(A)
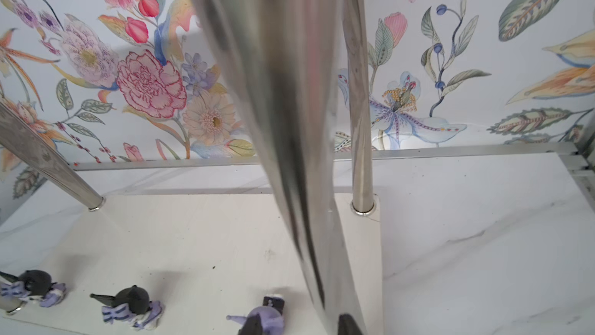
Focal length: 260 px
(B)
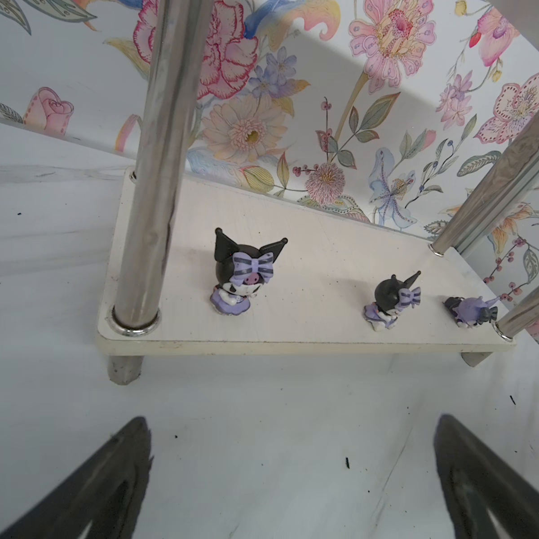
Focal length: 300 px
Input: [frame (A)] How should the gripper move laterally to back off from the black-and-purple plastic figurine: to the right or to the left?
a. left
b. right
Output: b
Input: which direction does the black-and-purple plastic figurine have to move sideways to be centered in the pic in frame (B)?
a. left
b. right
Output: a
